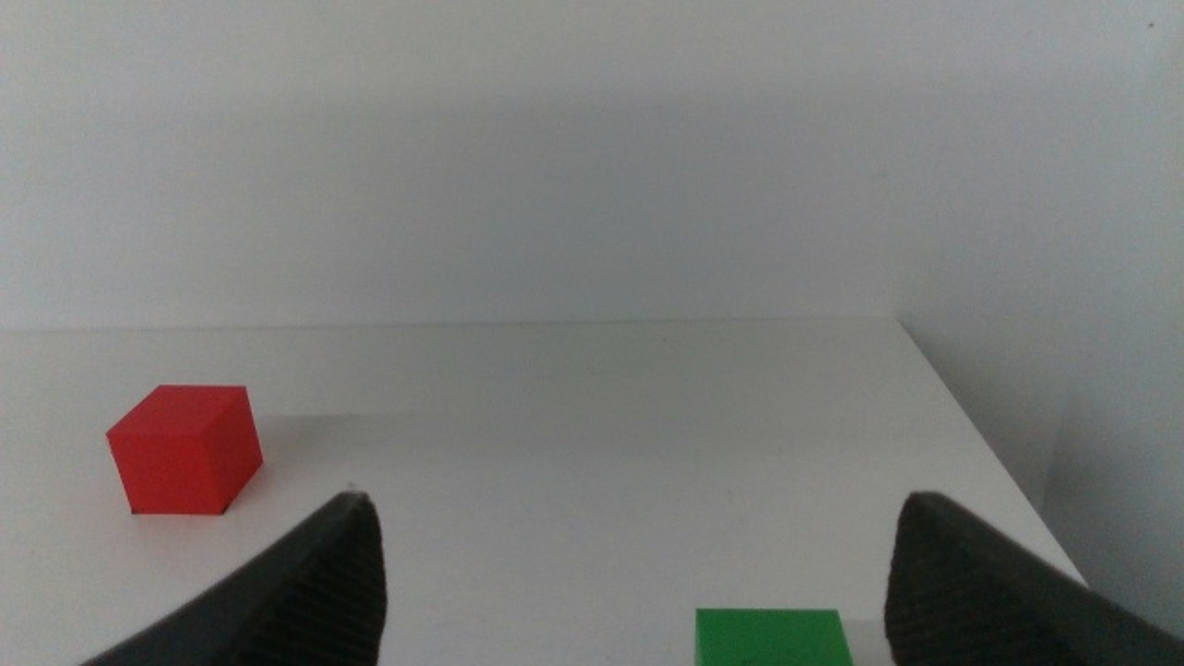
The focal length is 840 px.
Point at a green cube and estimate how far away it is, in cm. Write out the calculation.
Position in the image: (746, 637)
Edges: (696, 637), (844, 637)
Size in the image = 844 - 696 = 148 px
Actual size: about 5.0 cm
Depth = focal length * actual size / size in the image = 840 * 5.0 / 148 = 28.4 cm
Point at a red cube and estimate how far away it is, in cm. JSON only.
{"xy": [182, 441], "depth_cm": 42.9}
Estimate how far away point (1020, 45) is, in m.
0.569
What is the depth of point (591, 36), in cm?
56.4
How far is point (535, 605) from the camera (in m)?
0.374
